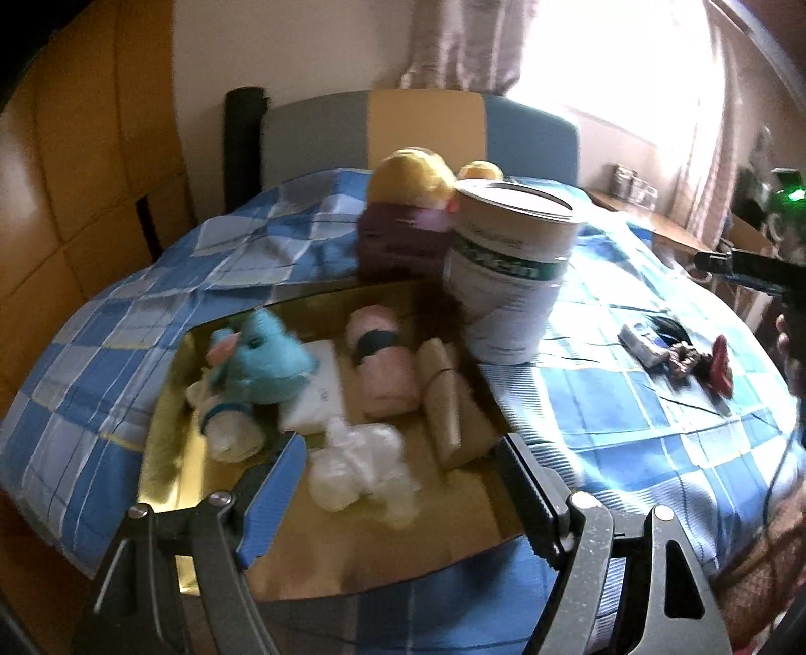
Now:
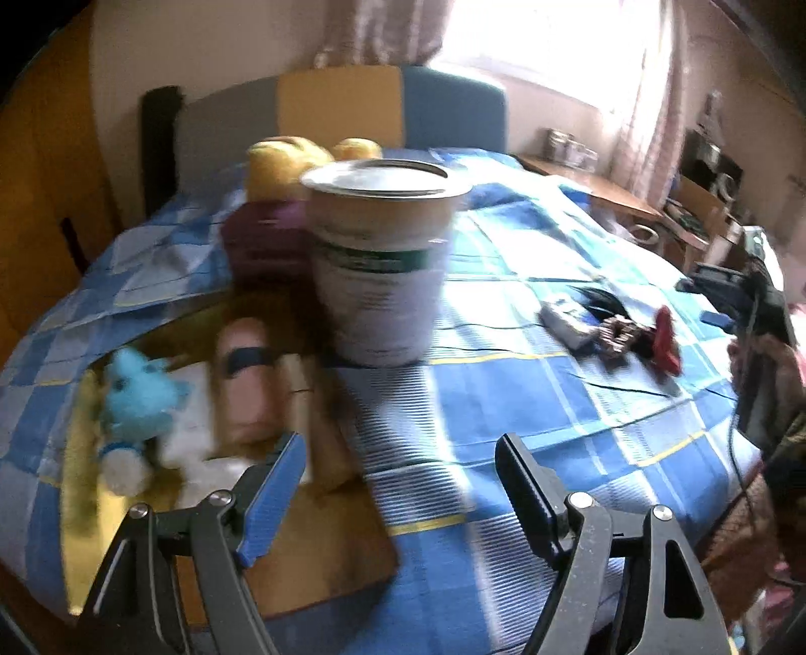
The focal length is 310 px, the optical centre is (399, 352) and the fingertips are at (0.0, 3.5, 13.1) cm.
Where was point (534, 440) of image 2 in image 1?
[621, 436]
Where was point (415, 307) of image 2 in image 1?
[538, 314]
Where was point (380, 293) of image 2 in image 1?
[516, 296]
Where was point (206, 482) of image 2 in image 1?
[351, 445]
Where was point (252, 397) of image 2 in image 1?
[395, 373]
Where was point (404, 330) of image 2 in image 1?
[526, 332]
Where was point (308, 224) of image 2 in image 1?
[455, 228]
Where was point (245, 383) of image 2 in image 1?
[387, 360]
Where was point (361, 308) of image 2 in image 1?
[496, 307]
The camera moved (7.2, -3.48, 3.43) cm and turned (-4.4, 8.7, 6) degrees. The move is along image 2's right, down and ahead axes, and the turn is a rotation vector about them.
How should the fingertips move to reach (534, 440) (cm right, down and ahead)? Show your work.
Match in image 1: (621, 436)
Lens distortion: too large to triangulate
Estimated depth ≈ 24.5 cm
Right of the camera ≈ 11.8 cm
Down from the camera ≈ 7.7 cm
From the fingertips = (right, down, depth) - fingertips = (11.8, 7.7, 24.5) - (0.0, 3.5, 13.1) = (11.8, 4.2, 11.4) cm
Would the fingertips close on that exact spot? no
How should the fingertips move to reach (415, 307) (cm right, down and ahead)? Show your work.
Match in image 1: (538, 314)
Lens distortion: too large to triangulate
Estimated depth ≈ 25.3 cm
Right of the camera = (x - centre x) * depth / focal length = (415 - 399) * 25.3 / 310 = 1.3 cm
Down from the camera = (y - centre y) * depth / focal length = (307 - 352) * 25.3 / 310 = -3.7 cm
From the fingertips = (right, down, depth) - fingertips = (1.3, -3.7, 25.3) - (0.0, 3.5, 13.1) = (1.3, -7.2, 12.2) cm
Would the fingertips close on that exact spot? no
